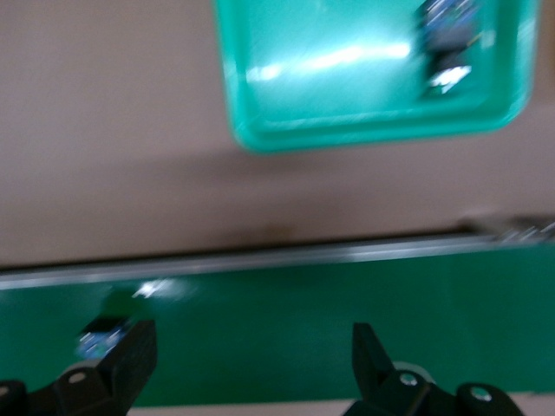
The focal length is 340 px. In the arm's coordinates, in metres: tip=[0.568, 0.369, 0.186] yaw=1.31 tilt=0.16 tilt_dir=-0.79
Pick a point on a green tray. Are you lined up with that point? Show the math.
Green tray: at (323, 73)
Going straight down, the gripper lands at: (282, 220)
Offset right in the image: about 0.039 m
Offset up in the image: about 0.142 m
Image right, in the arm's axes = (cos(yaw), sin(yaw)) = (cos(1.31), sin(1.31)) = (0.258, 0.966)
Image up, in the arm's axes = (-sin(yaw), cos(yaw)) = (-0.966, 0.258)
Move = offset right * image right + offset up * image up = 0.039 * (0.258, 0.966) + 0.142 * (-0.966, 0.258) = (-0.127, 0.074) m
Goal = tip + move = (0.568, 0.369) + (-0.127, 0.074) = (0.441, 0.443) m
Distance to move = sqrt((-0.127)^2 + 0.074^2) = 0.147 m
Lined up (within 0.02 m)? 0.147 >= 0.02, so no
